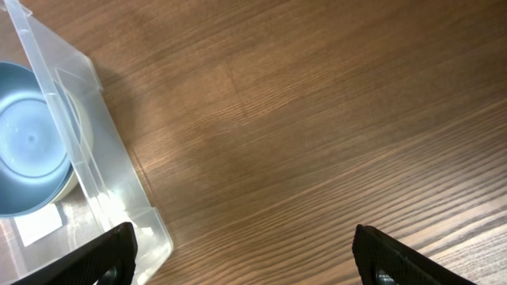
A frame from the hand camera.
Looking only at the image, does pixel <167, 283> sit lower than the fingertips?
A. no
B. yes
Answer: B
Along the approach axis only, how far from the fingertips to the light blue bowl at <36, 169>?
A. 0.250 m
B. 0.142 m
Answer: A
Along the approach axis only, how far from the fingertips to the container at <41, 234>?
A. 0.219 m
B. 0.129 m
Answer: A
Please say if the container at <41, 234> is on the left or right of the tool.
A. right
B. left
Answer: B
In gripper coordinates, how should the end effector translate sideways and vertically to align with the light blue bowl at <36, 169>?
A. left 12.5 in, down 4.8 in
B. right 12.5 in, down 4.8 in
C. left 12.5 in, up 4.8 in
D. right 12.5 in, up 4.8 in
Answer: A
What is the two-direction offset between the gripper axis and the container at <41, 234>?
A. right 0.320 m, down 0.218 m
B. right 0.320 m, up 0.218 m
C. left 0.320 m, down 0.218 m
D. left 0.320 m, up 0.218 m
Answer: C
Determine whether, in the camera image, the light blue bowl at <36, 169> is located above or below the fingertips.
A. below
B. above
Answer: B
